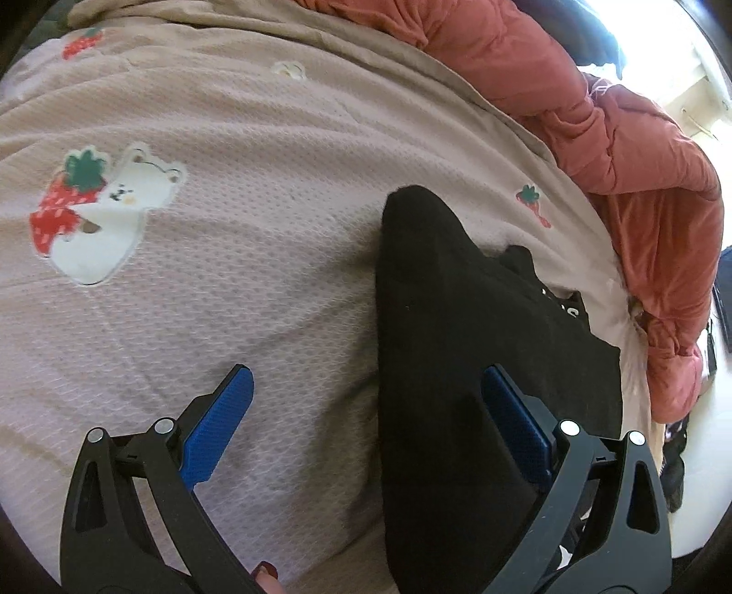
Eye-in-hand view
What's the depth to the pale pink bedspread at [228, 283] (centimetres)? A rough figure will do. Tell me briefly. Somewhere near 12 centimetres.
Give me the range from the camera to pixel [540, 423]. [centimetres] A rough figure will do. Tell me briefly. It's 7 centimetres away.
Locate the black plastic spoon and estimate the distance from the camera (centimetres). This photo doesn't show any black plastic spoon.
